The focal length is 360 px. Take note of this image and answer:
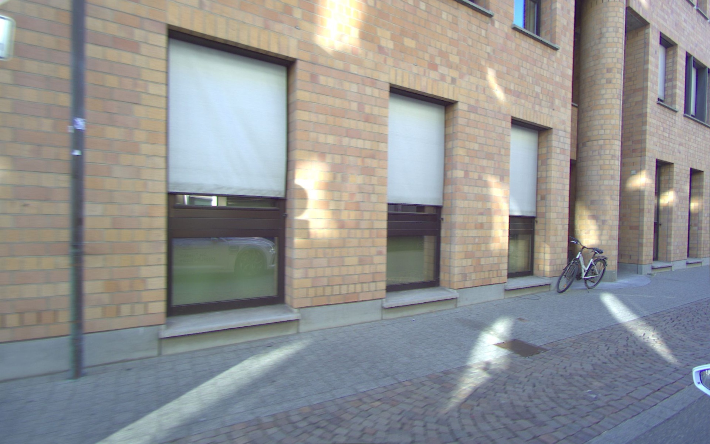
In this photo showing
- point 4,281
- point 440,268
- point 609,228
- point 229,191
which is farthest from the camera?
point 609,228

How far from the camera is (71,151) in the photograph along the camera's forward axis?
3323 millimetres

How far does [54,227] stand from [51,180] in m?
0.43

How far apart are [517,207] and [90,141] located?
7.38 meters

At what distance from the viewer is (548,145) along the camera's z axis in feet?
26.1

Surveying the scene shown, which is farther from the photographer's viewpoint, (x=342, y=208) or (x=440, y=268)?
(x=440, y=268)

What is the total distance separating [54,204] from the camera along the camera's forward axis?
348 centimetres

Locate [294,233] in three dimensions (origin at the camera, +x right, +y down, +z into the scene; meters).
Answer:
(-0.82, 0.11, 4.72)

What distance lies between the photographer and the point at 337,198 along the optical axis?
5049 mm

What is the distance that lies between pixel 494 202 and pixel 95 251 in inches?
243

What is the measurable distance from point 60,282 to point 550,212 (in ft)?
27.6

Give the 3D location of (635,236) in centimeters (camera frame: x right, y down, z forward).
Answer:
(843, 34, 1106)

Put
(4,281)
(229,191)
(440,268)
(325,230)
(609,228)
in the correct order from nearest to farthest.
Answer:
(4,281) < (229,191) < (325,230) < (440,268) < (609,228)

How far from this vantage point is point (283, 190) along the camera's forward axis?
4993 millimetres

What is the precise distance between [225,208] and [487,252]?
4.74 m

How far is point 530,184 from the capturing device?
8.06 metres

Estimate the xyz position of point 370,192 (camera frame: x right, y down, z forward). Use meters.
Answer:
(0.19, -0.46, 5.34)

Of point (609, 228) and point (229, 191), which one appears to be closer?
point (229, 191)

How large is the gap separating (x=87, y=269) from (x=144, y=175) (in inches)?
40.8

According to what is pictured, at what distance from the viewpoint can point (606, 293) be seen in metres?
7.78

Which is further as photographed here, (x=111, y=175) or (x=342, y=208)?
(x=342, y=208)

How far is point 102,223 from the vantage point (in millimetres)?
3606

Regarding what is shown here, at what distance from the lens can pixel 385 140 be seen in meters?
5.53
